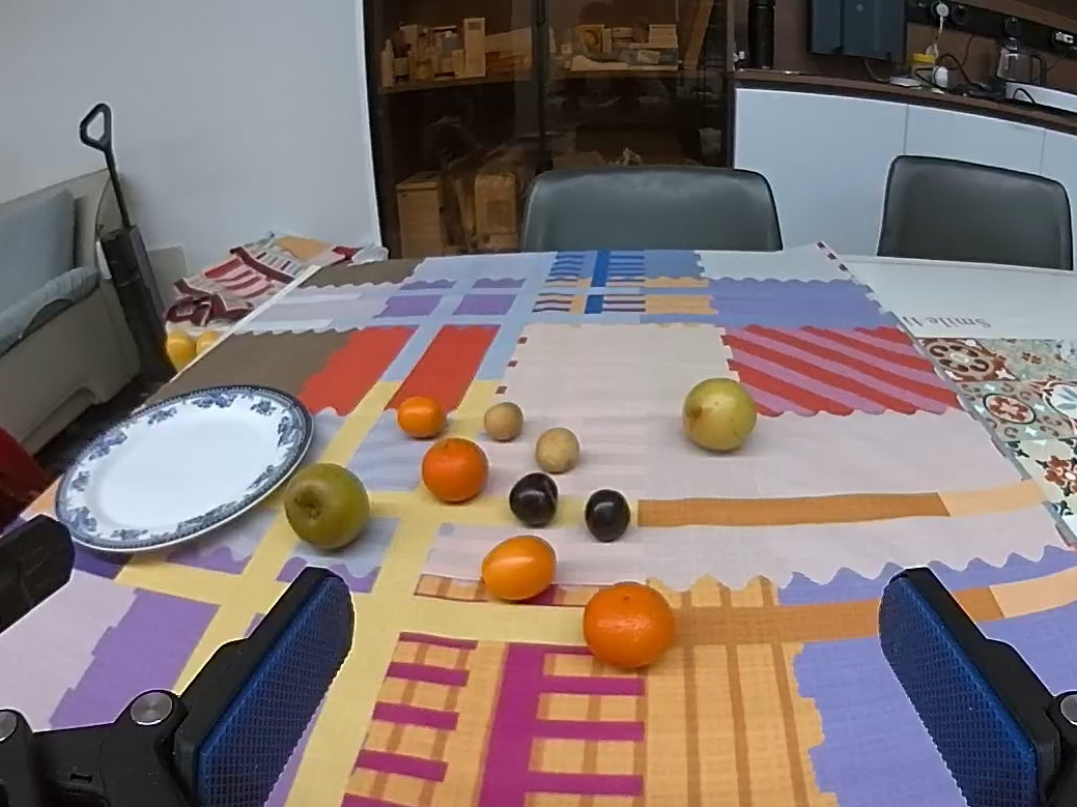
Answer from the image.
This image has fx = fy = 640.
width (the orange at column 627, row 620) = 4 centimeters
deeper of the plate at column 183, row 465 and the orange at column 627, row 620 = The plate
